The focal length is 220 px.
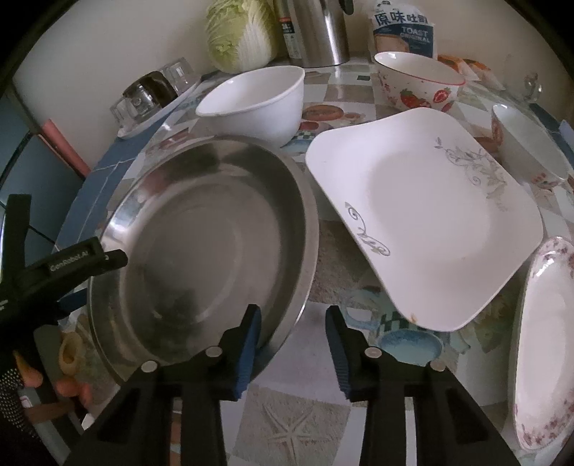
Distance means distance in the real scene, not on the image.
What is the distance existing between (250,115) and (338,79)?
21.9cm

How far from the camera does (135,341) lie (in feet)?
0.49

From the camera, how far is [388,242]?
0.442 ft

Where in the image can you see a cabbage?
(240, 32)

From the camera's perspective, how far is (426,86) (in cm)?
14.2

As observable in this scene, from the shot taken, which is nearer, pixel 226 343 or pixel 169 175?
pixel 226 343

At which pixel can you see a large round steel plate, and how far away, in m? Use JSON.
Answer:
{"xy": [215, 229], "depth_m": 0.181}

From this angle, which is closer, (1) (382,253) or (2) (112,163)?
(1) (382,253)

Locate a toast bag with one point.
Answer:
[401,32]

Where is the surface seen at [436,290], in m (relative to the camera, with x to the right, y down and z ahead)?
(0.086, 0.022, 0.109)

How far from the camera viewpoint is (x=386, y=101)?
21.7 centimetres

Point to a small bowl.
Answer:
[527,147]

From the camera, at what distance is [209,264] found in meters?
0.17

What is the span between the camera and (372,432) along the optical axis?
0.04 m

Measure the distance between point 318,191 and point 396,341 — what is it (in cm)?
12.6

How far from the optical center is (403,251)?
132mm

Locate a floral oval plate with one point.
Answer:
[545,340]

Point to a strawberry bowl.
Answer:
(420, 82)

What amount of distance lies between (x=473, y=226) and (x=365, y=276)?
0.331ft

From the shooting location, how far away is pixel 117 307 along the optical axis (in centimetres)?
16.6

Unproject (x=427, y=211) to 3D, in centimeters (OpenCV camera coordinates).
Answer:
(10.3, -3.1, 14.1)

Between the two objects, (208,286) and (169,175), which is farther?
(169,175)

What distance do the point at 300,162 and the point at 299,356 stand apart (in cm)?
16.5
